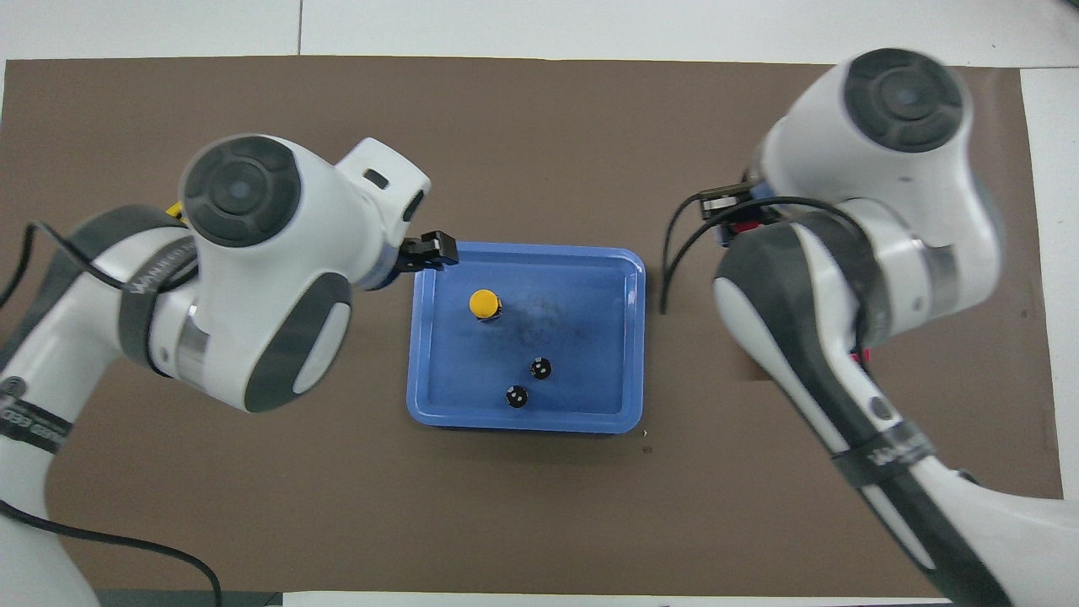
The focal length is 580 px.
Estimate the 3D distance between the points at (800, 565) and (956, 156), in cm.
67.9
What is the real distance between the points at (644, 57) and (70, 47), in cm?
90.8
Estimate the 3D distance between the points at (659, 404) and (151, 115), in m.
0.887
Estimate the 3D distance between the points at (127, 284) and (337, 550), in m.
0.581
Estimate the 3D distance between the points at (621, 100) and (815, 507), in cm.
66.2
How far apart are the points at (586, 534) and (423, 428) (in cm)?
27.7
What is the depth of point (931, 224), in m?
0.349
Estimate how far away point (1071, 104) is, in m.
0.887
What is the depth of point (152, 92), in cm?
89.1
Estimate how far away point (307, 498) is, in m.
0.821
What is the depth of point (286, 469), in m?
0.823
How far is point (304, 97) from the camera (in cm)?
88.9
